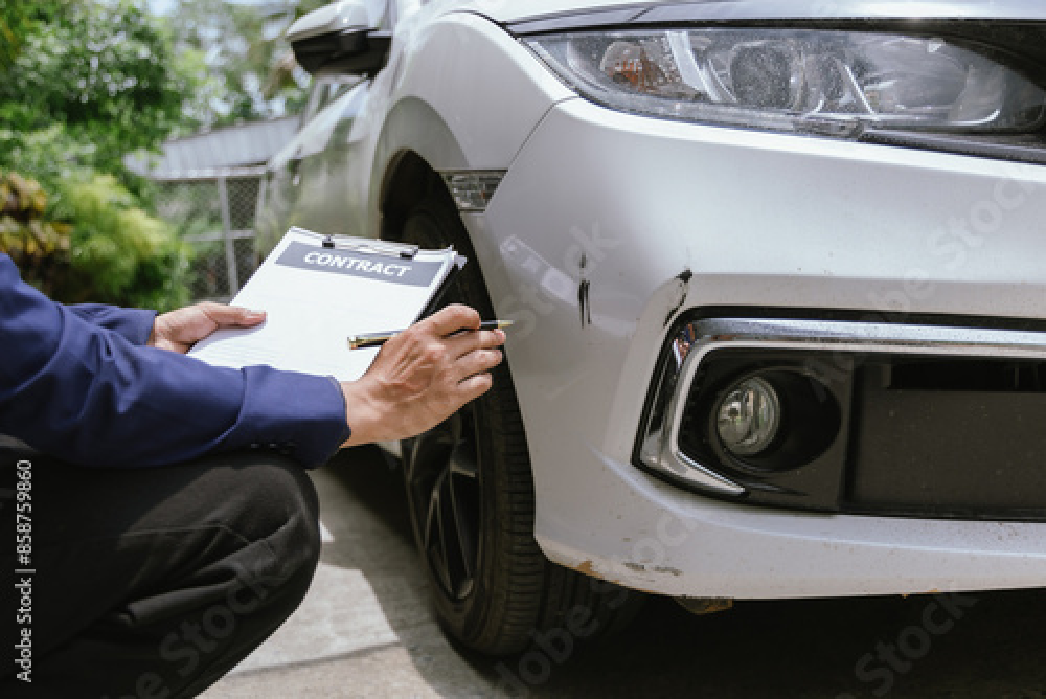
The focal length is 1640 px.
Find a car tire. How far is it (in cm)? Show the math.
Location: (490, 503)
Edge pixels: (419, 201), (524, 649)
Span in pixels = sqrt((524 - 419)^2 + (649 - 201)^2) = 460 px
True span ≈ 50.0 cm
Depth = focal length * true span / span in pixels = 1640 * 50.0 / 460 = 178.3 cm
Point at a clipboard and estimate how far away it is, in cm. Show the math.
Location: (331, 302)
Edge pixels: (189, 352), (461, 256)
Span in pixels = sqrt((461 - 189)^2 + (352 - 256)^2) = 288 px
True span ≈ 28.4 cm
Depth = focal length * true span / span in pixels = 1640 * 28.4 / 288 = 161.7 cm
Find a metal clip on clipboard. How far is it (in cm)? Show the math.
Location: (373, 247)
Edge pixels: (323, 241), (417, 252)
Span in pixels = sqrt((417 - 323)^2 + (252 - 241)^2) = 95 px
True span ≈ 9.6 cm
Depth = focal length * true span / span in pixels = 1640 * 9.6 / 95 = 165.7 cm
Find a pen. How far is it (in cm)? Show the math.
Location: (388, 335)
Edge pixels: (350, 342), (511, 323)
Span in pixels = sqrt((511 - 350)^2 + (342 - 323)^2) = 162 px
True span ≈ 15.2 cm
Depth = focal length * true span / span in pixels = 1640 * 15.2 / 162 = 153.9 cm
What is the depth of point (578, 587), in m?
1.76
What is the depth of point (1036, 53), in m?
1.56
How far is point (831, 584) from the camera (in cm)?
153.1
